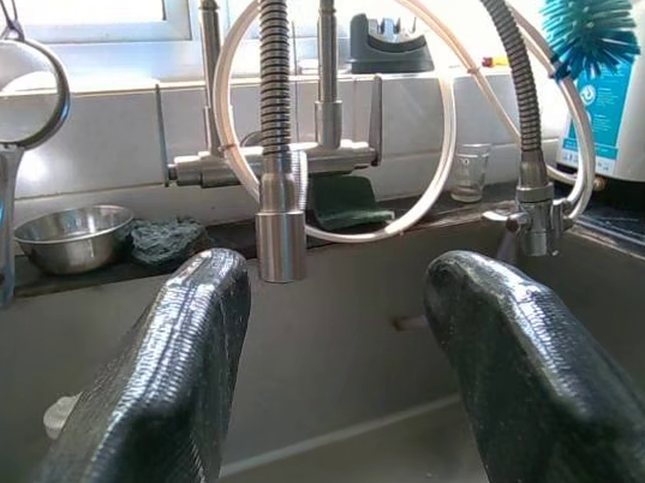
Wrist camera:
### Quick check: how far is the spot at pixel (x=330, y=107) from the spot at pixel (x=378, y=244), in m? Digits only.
0.134

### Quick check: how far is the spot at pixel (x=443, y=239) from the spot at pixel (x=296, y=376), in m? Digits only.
0.200

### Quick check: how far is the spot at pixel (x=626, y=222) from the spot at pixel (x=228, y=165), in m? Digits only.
0.353

